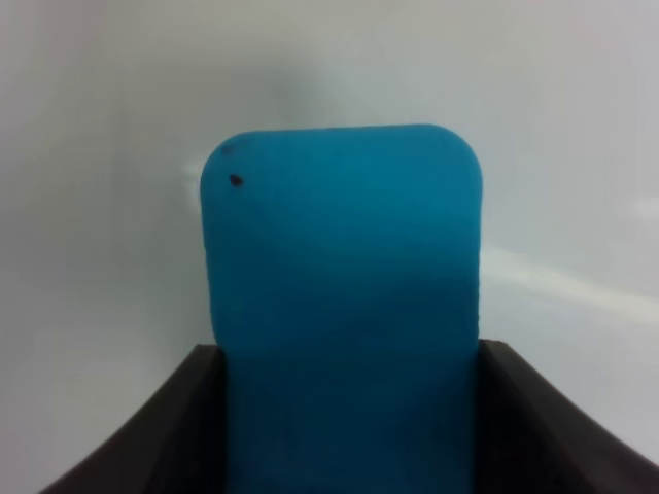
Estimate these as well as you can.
Relative to the camera, the spot at pixel <10, 102> sits at a depth of 9.2 inches.
Seen from the camera, the spot at pixel <534, 386> lies at a depth of 3.9 inches.
The spot at pixel <486, 121> is at a depth of 9.3 inches.
In the real scene, the spot at pixel <486, 121> and the spot at pixel <534, 386> are separated by 6.1 inches, point to point.
